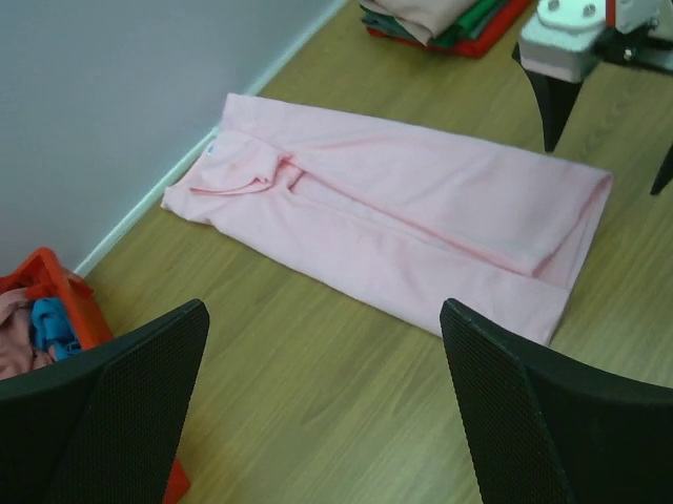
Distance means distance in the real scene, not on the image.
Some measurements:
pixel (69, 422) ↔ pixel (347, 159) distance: 19.9 in.
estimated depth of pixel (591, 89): 18.4 in.
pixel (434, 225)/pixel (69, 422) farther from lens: Pixel (434, 225).
